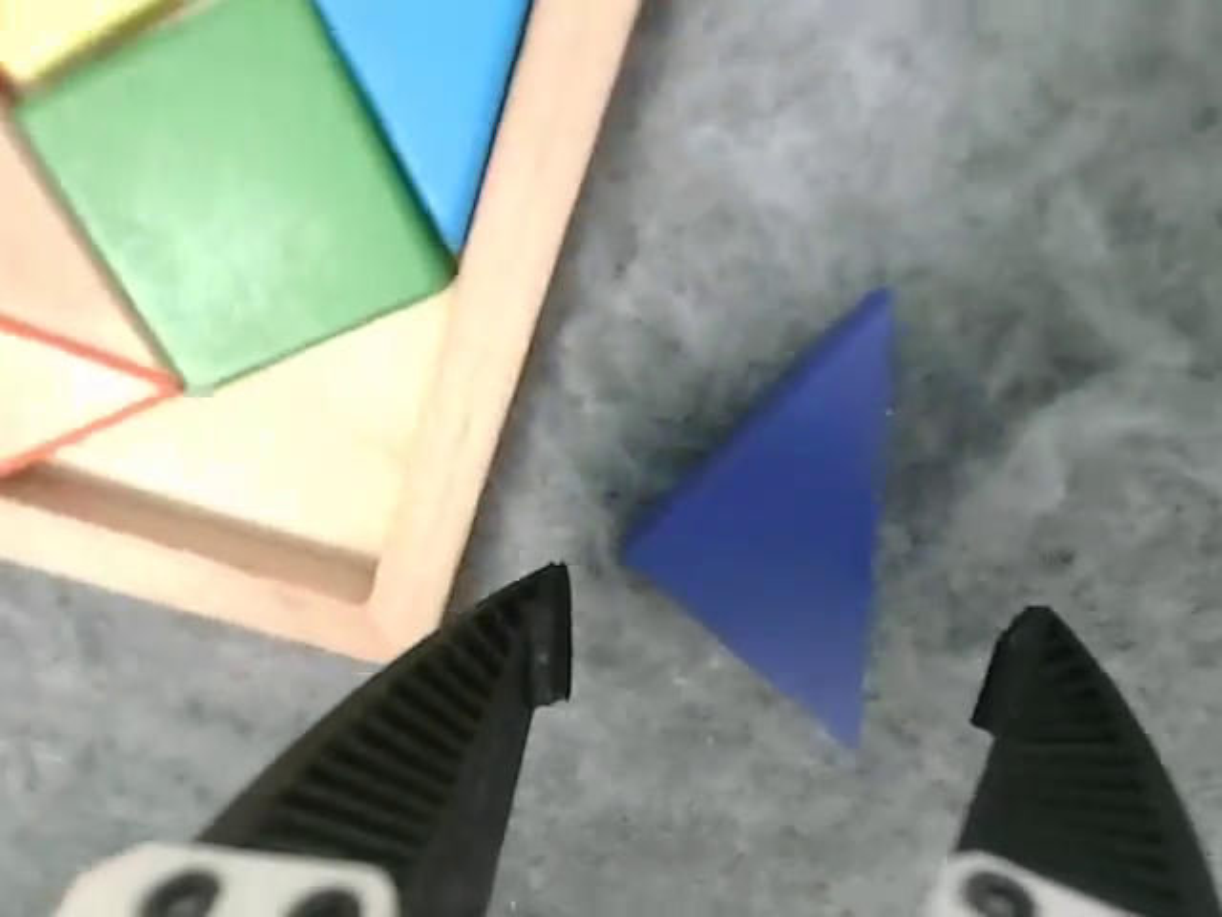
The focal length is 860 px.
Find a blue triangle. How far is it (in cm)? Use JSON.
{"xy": [760, 543], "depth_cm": 11.8}
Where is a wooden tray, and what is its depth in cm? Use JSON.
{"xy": [294, 505], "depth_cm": 12.2}
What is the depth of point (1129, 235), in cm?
10.8
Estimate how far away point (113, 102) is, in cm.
9.5
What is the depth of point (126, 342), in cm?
10.7
